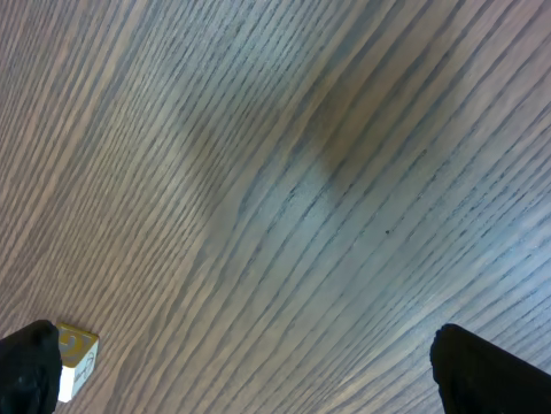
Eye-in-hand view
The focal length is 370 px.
### Need to know if the point at 75,271 is further from the camera than the point at 530,62.
yes

### Need to know if the point at 442,385 is further from the camera than the point at 465,41.
no

### Need to know if the point at 535,380 is further from the camera than the point at 529,51.
no

### How far away does the point at 507,176 sit from the point where this was shot? Reply in plain English.
Estimated at 18.2cm.

### what's the real distance the point at 75,271 to the point at 530,62
Reply in plain English.
Best guess: 26.5cm.

